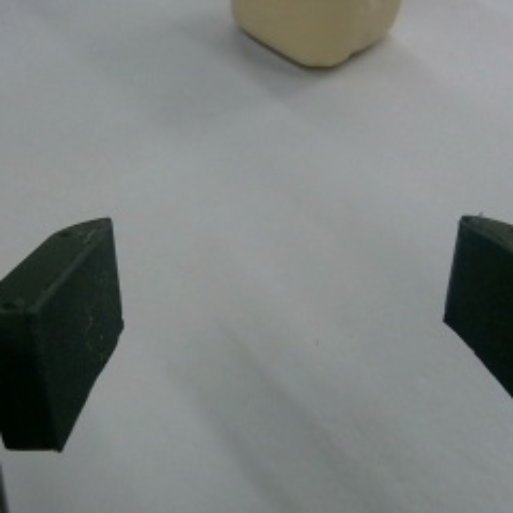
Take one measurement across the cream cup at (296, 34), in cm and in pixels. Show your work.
True size: about 8.0 cm
Opposite edges: (249, 34), (383, 34)
Size in the image = 383 - 249 = 134 px
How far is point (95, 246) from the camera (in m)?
0.09
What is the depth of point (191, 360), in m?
0.17
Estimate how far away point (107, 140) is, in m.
0.23
